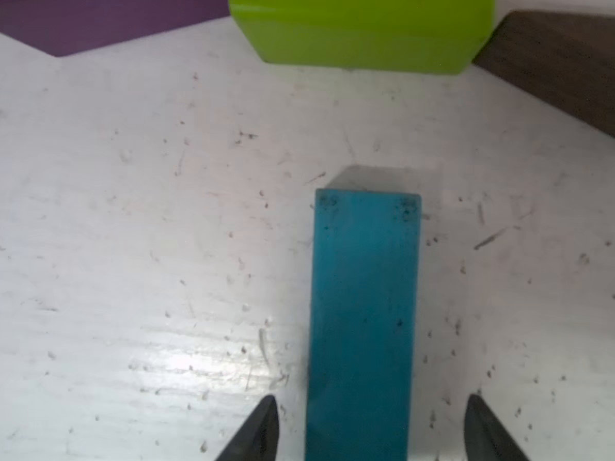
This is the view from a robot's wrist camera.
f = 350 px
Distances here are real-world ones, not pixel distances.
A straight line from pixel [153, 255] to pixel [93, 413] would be two inches long.
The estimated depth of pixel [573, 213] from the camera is four inches.
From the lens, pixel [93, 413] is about five inches away.
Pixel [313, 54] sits four inches from the camera.
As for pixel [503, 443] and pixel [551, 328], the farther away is pixel [551, 328].
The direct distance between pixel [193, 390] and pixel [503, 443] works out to four inches.
